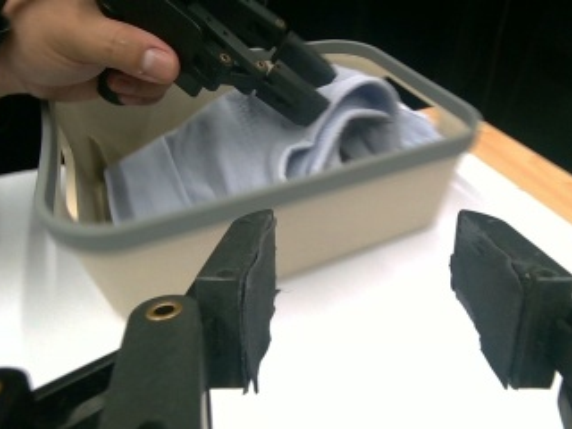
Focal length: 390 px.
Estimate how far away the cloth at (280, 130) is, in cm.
29.0
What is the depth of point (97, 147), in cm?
31.3
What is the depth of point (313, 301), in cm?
25.2
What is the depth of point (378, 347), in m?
0.230
